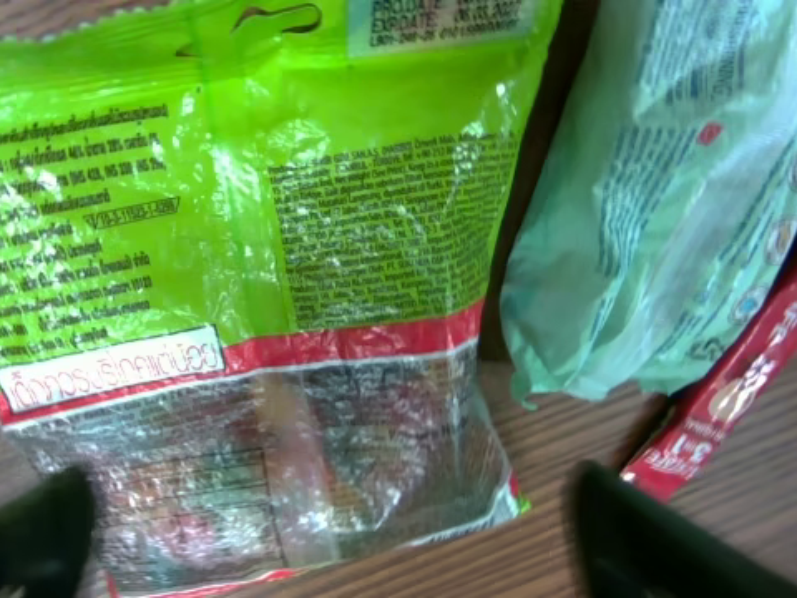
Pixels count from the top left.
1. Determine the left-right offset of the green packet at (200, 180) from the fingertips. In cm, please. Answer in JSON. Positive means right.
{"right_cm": -2.7}
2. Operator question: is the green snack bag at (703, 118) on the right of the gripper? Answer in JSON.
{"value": true}
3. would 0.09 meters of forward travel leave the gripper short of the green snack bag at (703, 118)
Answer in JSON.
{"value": false}
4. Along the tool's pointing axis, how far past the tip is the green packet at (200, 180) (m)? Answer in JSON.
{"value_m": 0.038}
